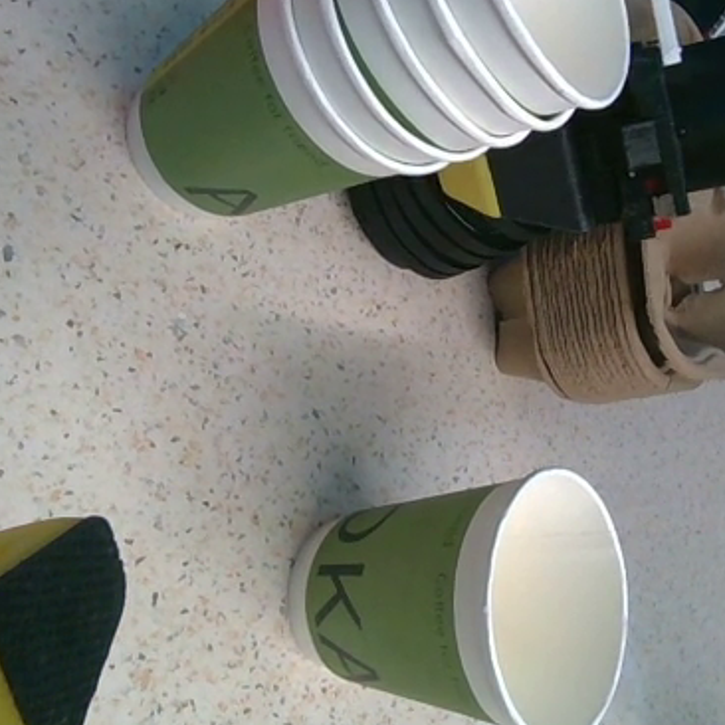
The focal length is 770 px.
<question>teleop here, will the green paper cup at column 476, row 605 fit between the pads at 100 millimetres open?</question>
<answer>Yes</answer>
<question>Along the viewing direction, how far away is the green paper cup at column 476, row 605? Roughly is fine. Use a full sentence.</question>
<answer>The camera is separated from the green paper cup at column 476, row 605 by 233 millimetres.</answer>
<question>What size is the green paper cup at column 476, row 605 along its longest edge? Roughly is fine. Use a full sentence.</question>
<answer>Tip to tip, the green paper cup at column 476, row 605 measures about 123 millimetres.</answer>
